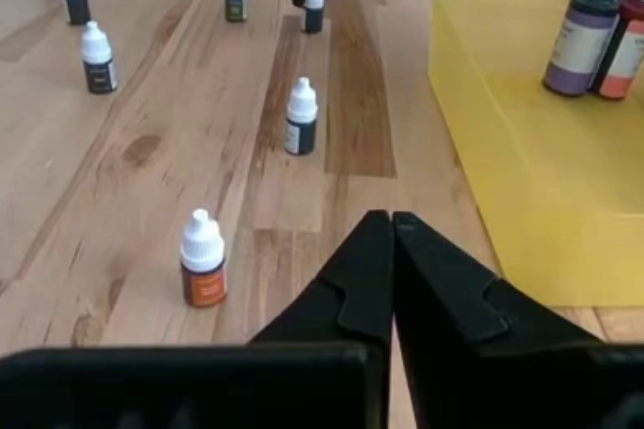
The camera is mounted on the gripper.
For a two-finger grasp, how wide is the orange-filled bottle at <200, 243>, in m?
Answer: 0.017 m
